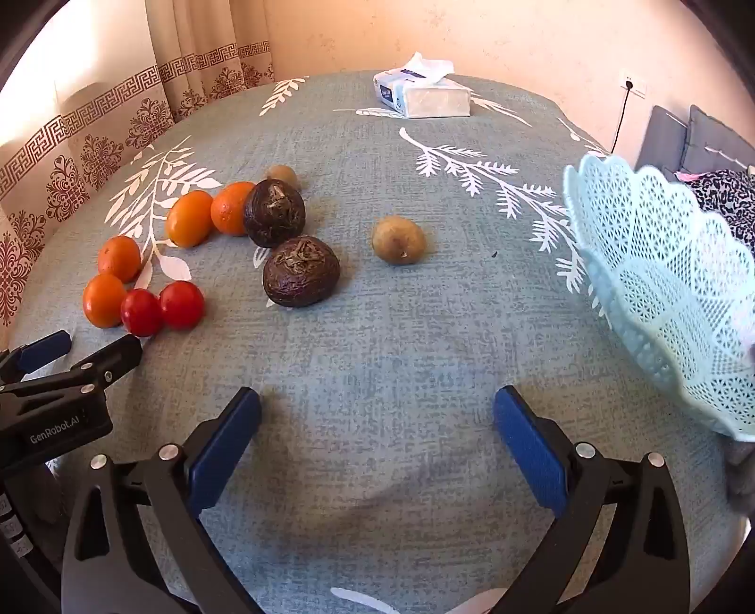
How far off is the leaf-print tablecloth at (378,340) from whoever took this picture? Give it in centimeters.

12.6

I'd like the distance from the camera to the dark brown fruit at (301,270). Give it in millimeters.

131

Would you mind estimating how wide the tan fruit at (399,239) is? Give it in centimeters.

2.8

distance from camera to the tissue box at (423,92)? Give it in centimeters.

26.6

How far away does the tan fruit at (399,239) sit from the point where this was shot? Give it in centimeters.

14.1

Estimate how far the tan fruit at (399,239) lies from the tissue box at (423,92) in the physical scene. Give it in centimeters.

25.5

